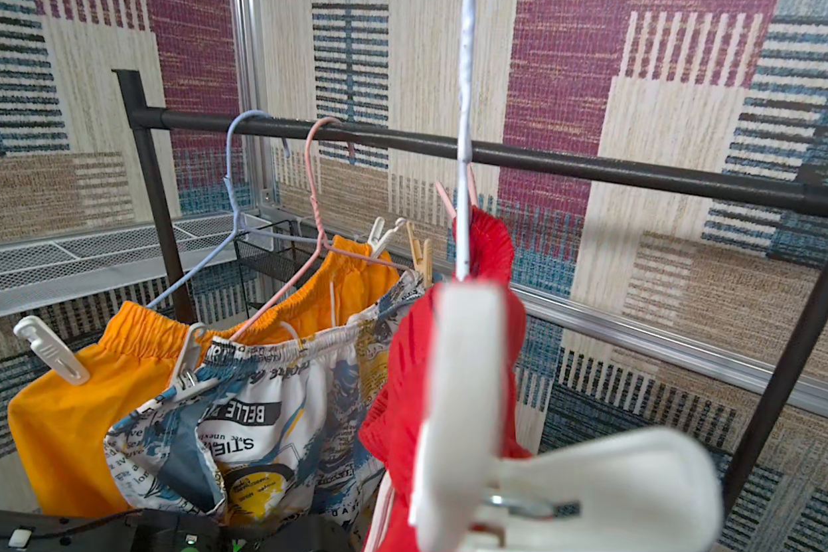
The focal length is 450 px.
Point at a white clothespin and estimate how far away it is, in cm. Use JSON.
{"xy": [31, 329], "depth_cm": 30.5}
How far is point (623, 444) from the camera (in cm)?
8.5
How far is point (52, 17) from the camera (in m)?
0.573
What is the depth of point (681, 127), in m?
0.506
